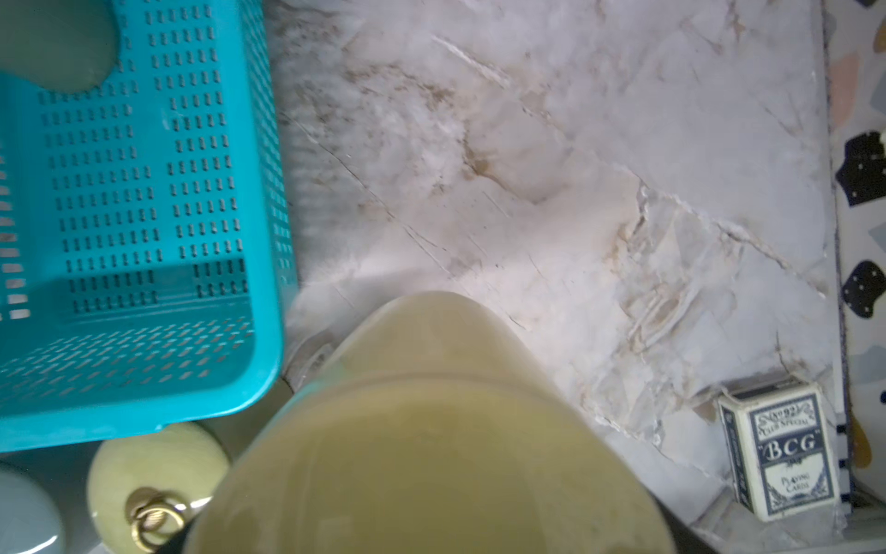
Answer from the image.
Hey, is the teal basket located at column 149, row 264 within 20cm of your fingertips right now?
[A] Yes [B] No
B
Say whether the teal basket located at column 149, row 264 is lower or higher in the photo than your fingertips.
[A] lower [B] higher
B
